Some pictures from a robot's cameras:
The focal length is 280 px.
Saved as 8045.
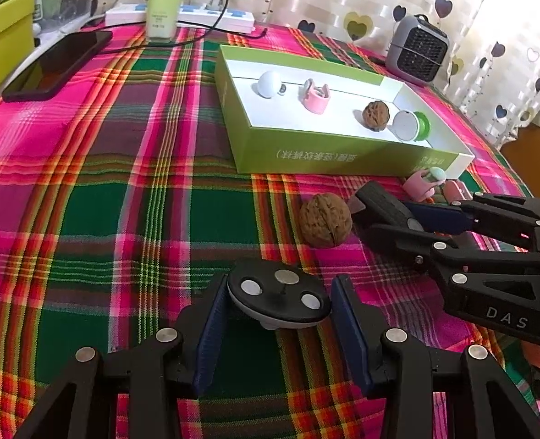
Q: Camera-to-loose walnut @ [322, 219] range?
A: 0.147 m
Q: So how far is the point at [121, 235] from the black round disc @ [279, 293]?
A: 0.085 m
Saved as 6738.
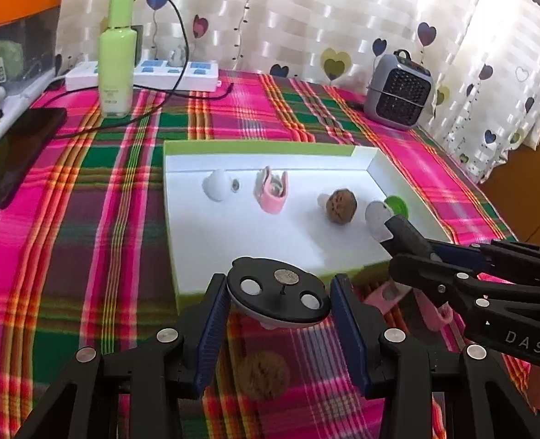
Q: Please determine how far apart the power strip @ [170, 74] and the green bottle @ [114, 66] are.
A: 0.125 m
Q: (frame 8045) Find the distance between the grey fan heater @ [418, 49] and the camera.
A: 0.409 m
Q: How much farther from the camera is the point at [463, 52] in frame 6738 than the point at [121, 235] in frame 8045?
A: 0.390 m
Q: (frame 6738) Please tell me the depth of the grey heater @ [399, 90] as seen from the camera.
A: 0.420 m
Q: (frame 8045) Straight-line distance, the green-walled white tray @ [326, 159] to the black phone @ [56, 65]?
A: 0.294 m
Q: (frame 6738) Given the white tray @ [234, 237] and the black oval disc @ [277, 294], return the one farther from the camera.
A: the white tray
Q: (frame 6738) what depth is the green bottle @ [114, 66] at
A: 0.252 m
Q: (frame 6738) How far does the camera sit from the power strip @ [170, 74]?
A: 0.365 m
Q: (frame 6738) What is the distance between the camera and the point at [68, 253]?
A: 0.171 m
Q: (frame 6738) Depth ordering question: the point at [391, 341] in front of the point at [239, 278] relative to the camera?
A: yes
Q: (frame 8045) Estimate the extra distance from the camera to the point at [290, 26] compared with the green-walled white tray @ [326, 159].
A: 0.319 m
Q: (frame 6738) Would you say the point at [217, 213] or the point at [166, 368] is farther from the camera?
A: the point at [217, 213]
